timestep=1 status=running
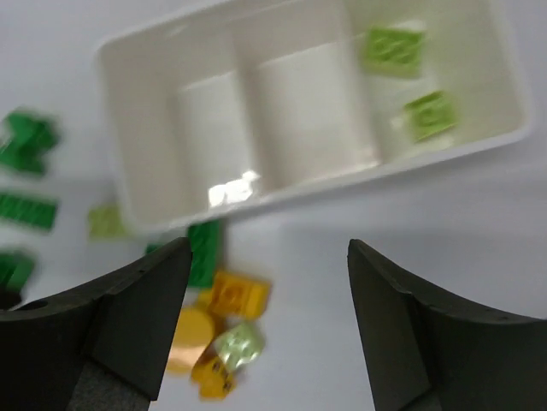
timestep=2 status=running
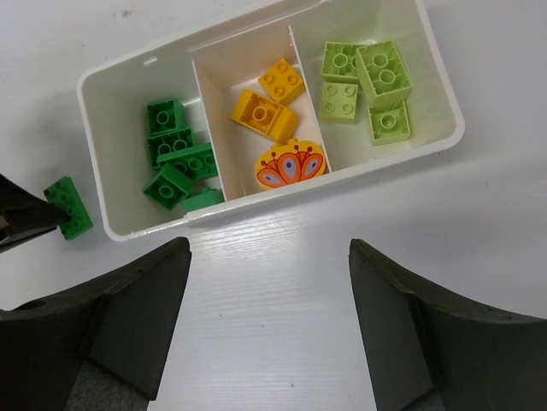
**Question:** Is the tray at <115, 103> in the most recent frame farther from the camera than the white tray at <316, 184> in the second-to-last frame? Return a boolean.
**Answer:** True

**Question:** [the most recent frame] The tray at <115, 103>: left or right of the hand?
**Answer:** Left.

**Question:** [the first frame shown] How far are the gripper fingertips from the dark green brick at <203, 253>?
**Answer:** Around 15.9 cm.

